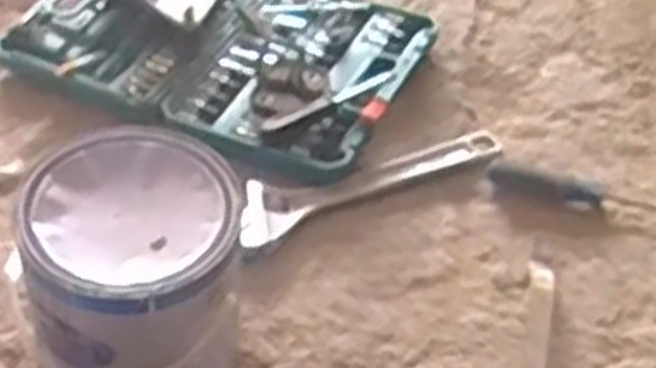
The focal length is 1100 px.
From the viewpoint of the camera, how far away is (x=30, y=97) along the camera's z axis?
107.0 centimetres

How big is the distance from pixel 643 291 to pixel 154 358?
43.2 centimetres

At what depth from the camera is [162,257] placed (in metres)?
0.73

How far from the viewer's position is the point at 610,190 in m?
1.03

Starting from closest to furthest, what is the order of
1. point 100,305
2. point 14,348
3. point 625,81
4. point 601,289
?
point 100,305
point 14,348
point 601,289
point 625,81

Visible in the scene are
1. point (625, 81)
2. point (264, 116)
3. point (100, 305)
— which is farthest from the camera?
point (625, 81)

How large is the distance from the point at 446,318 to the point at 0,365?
1.164ft

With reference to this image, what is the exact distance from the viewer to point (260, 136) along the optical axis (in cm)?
101.0

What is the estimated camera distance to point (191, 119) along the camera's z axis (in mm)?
1039

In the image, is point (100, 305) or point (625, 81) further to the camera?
point (625, 81)

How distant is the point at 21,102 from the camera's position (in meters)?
1.07

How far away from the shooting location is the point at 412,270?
936mm

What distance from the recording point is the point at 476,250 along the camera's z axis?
96.1cm

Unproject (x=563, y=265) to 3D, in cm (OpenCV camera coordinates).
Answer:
(19.8, 6.9, 95.3)

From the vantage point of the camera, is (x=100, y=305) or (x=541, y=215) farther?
(x=541, y=215)

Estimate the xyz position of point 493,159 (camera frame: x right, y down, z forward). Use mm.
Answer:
(154, -24, 1048)

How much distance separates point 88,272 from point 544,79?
610 mm

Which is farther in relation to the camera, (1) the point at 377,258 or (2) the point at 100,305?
(1) the point at 377,258

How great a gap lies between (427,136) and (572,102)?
0.17 metres

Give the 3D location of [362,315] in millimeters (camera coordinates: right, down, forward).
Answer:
(27, 106, 894)

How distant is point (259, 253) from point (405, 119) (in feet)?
0.80

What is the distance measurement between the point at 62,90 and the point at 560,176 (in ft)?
1.58

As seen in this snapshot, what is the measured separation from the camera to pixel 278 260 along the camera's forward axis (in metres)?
0.93
